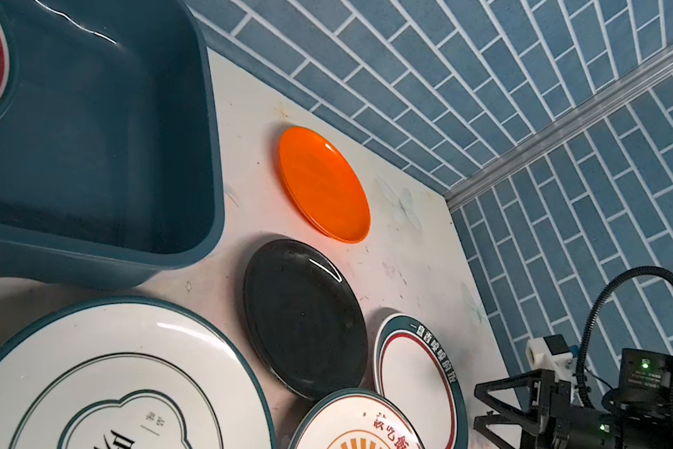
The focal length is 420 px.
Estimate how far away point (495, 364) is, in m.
0.76
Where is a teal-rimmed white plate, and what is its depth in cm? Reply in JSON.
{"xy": [417, 383], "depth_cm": 51.7}
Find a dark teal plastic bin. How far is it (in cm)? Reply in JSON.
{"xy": [82, 194], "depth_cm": 28.4}
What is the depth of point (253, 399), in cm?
31.5
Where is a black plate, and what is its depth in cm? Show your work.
Location: (304, 317)
Opposite edges: (277, 240), (328, 393)
Span in the image = √((328 - 277)² + (393 - 240)²) = 161 px
Physical span ≈ 14.2 cm
Depth = focal length · physical span / span in the image = 420 · 14.2 / 161 = 37.0 cm
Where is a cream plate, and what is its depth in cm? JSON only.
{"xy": [115, 409], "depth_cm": 24.6}
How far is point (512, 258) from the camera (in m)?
0.90
